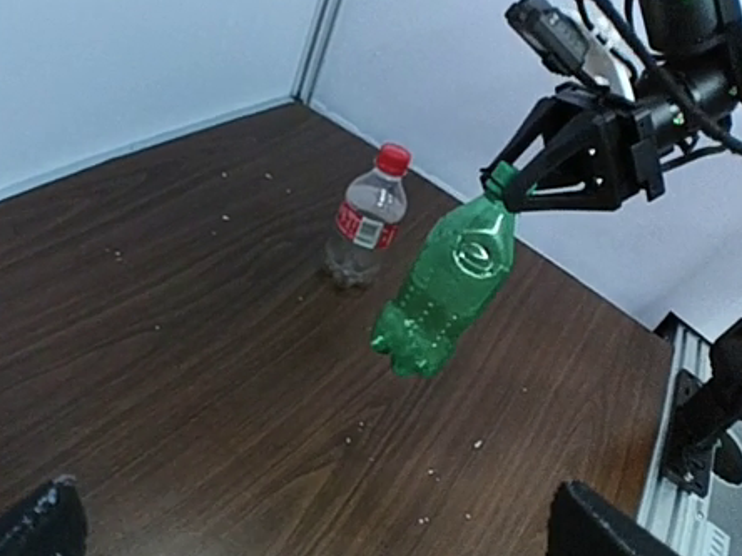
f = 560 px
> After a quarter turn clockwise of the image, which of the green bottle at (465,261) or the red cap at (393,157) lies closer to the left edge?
The green bottle
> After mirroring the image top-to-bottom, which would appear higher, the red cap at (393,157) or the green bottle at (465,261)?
The green bottle
